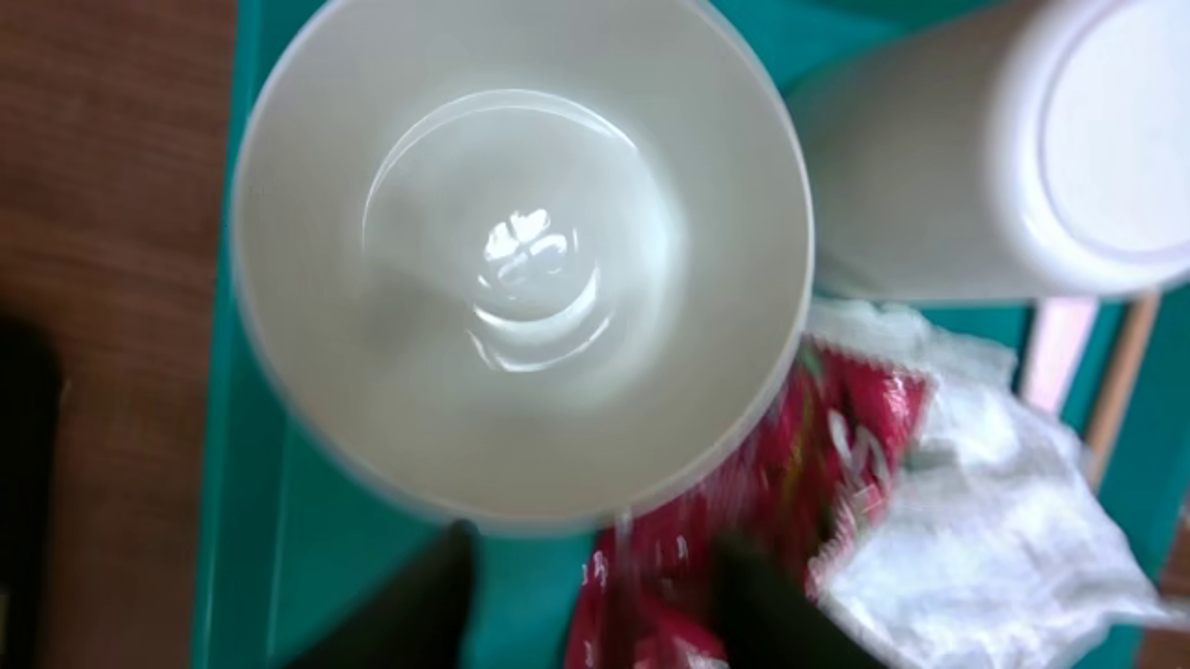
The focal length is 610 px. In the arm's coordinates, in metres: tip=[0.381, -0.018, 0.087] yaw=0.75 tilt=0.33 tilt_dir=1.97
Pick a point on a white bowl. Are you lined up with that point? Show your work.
White bowl: at (523, 233)
Where the gripper would land: (558, 402)
Error right in the picture ≈ -0.010 m
Error up in the picture ≈ 0.051 m
Picture right, in the arm's axes = (cos(yaw), sin(yaw)) = (cos(0.75), sin(0.75)) = (0.732, 0.682)
Picture up, in the arm's axes = (-sin(yaw), cos(yaw)) = (-0.682, 0.732)
Move = error right * picture right + error up * picture up = -0.010 * (0.732, 0.682) + 0.051 * (-0.682, 0.732) = (-0.042, 0.031) m
Goal = tip + move = (0.381, -0.018) + (-0.042, 0.031) = (0.339, 0.013) m
Distance to move = sqrt((-0.042)^2 + 0.031^2) = 0.052 m
Lined up (within 0.02 m)? 0.052 >= 0.02, so no
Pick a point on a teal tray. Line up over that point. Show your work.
Teal tray: at (304, 539)
Where the gripper would land: (558, 402)
Error right in the picture ≈ -0.078 m
Error up in the picture ≈ -0.043 m
Picture right, in the arm's axes = (cos(yaw), sin(yaw)) = (cos(0.75), sin(0.75)) = (0.732, 0.682)
Picture up, in the arm's axes = (-sin(yaw), cos(yaw)) = (-0.682, 0.732)
Move = error right * picture right + error up * picture up = -0.078 * (0.732, 0.682) + (-0.043) * (-0.682, 0.732) = (-0.028, -0.085) m
Goal = tip + move = (0.381, -0.018) + (-0.028, -0.085) = (0.353, -0.103) m
Distance to move = sqrt((-0.028)^2 + (-0.085)^2) = 0.089 m
Lined up before the move (within 0.02 m)? 0.089 >= 0.02, so no
